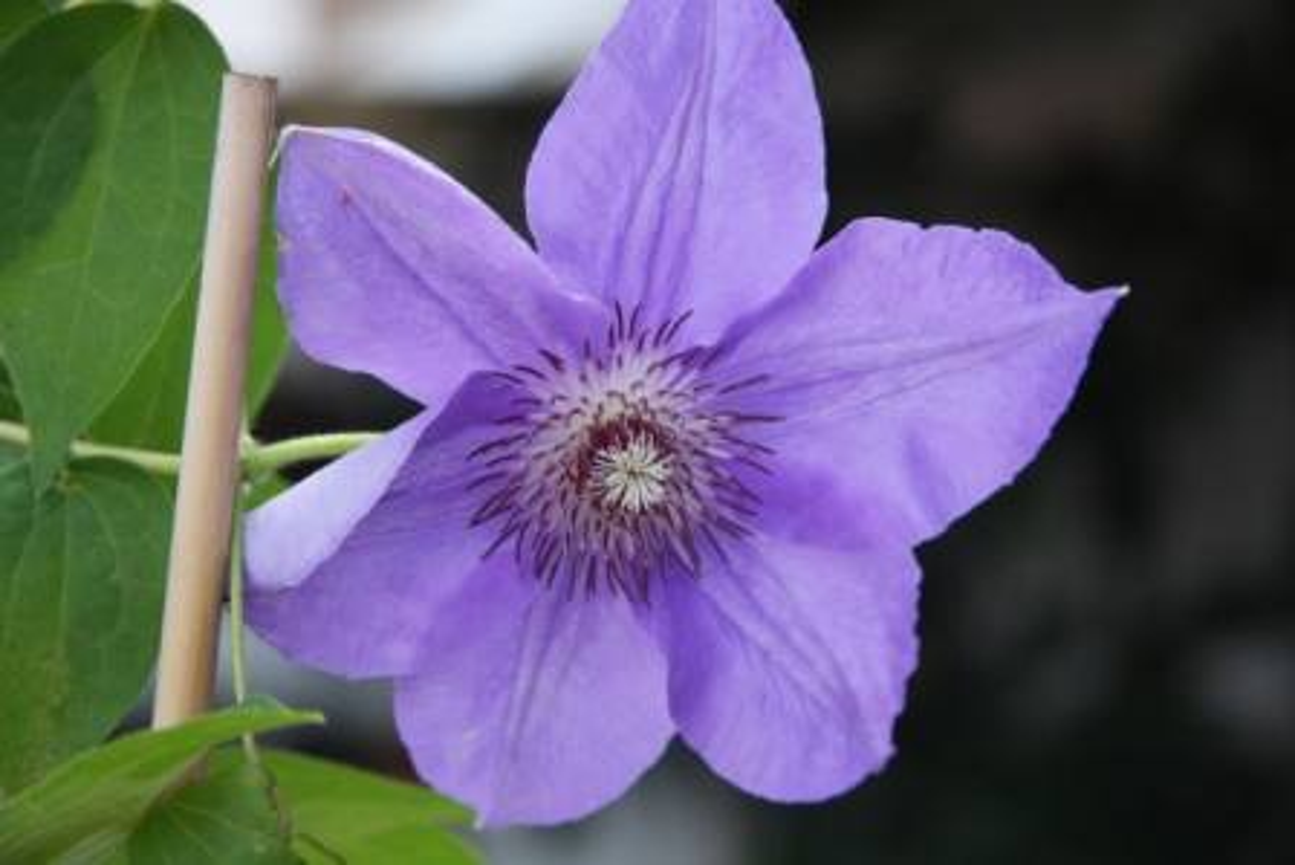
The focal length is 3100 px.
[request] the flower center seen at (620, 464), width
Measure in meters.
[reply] 0.049 meters
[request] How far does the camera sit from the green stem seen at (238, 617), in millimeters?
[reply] 521 millimeters
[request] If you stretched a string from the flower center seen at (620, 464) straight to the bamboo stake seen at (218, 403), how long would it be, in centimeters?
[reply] 7.7 centimeters
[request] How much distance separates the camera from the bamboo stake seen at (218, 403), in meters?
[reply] 0.525 meters
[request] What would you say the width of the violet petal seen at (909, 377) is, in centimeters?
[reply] 5.1 centimeters
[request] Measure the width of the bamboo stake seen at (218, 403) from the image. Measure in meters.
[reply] 0.009 meters
